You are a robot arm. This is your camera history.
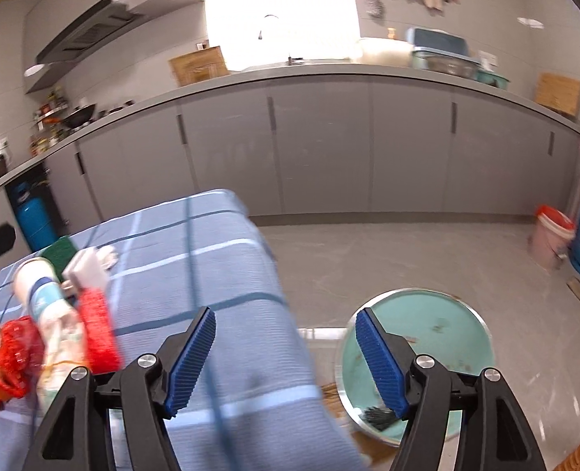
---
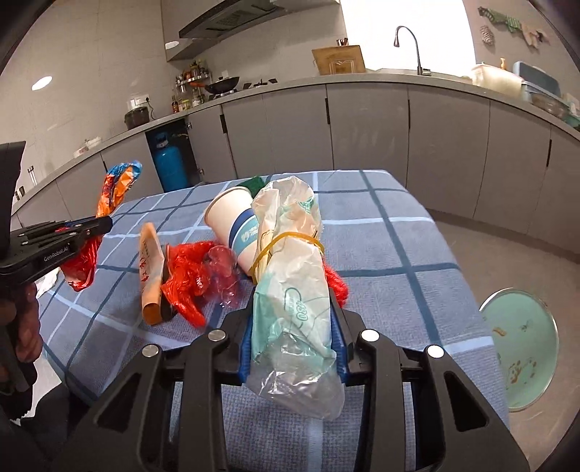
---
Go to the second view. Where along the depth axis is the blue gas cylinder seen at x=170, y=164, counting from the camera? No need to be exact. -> ~1684 mm
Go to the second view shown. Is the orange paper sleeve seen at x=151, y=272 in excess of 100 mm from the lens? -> yes
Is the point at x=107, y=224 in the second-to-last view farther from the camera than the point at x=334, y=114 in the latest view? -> no
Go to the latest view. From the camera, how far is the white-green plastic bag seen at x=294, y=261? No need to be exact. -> ~104 mm
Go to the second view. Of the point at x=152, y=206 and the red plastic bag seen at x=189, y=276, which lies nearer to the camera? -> the red plastic bag seen at x=189, y=276
